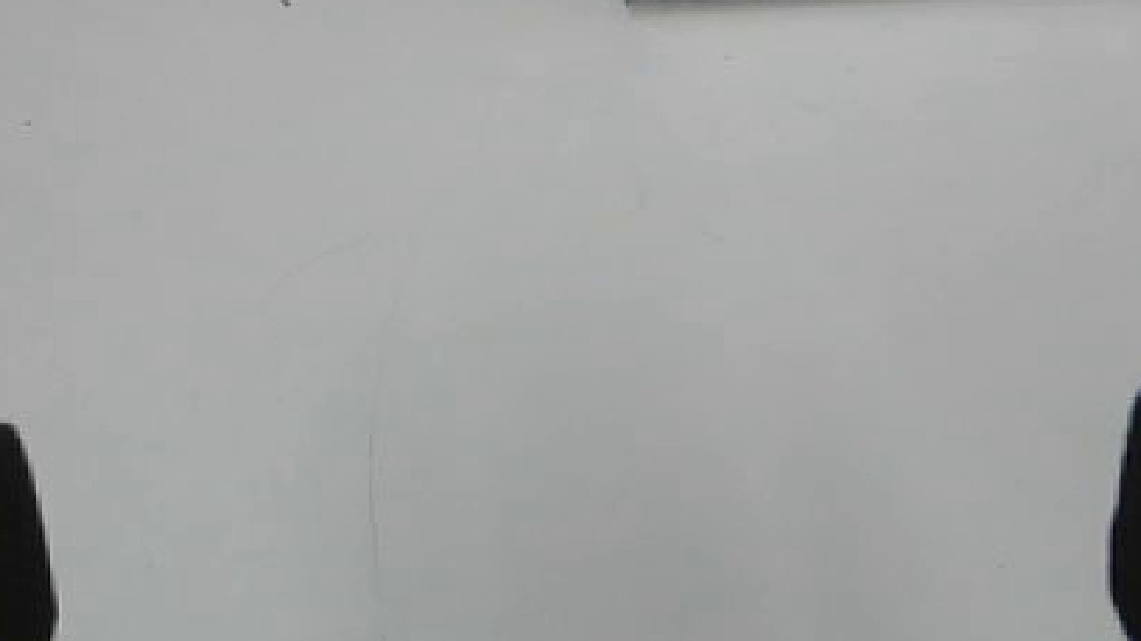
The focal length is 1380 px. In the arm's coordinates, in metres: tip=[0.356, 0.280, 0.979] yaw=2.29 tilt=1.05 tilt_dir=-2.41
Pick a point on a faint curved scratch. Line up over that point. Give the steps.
Faint curved scratch: pixel (373, 519)
Going straight down, the gripper lands: below the picture
Gap right in the picture ≈ -0.059 m
Gap up in the picture ≈ 0.138 m
Picture right, in the arm's axes = (cos(yaw), sin(yaw)) = (cos(2.29), sin(2.29)) = (-0.659, 0.752)
Picture up, in the arm's axes = (-sin(yaw), cos(yaw)) = (-0.752, -0.659)
Move = gap right × picture right + gap up × picture up = -0.059 × (-0.659, 0.752) + 0.138 × (-0.752, -0.659) = (-0.065, -0.135) m
Goal = tip + move = (0.356, 0.280) + (-0.065, -0.135) = (0.291, 0.145) m
Distance to move = √((-0.065)² + (-0.135)²) = 0.150 m
Lined up before moving (within 0.02 m)? 0.150 ≥ 0.02, so no
